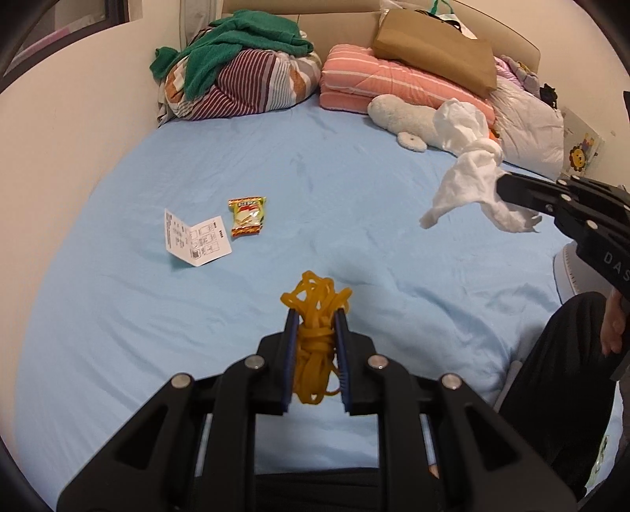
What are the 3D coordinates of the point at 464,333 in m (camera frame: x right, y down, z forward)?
(0.218, 0.114, 0.295)

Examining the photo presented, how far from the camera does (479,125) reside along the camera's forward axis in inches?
5.13

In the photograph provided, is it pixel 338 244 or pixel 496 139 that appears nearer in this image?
pixel 338 244

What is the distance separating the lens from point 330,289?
129mm

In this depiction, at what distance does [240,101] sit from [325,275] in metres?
0.651

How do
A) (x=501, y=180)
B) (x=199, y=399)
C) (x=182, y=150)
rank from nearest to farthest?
(x=199, y=399)
(x=501, y=180)
(x=182, y=150)

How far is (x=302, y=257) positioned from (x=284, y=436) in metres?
0.249

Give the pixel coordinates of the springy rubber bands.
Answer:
(315,311)

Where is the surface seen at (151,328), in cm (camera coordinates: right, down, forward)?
(-24.1, 10.4, 28.1)

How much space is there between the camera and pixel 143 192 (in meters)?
0.453

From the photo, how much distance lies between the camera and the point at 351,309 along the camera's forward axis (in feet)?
1.035

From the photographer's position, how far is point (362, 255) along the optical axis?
36.6cm

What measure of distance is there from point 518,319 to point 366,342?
400 millimetres

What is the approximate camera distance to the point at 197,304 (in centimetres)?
31.0

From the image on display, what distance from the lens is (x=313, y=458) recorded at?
8.10 inches

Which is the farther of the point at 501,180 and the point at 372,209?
the point at 372,209

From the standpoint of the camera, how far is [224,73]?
55.5 cm

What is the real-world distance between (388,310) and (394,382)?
26.2 centimetres
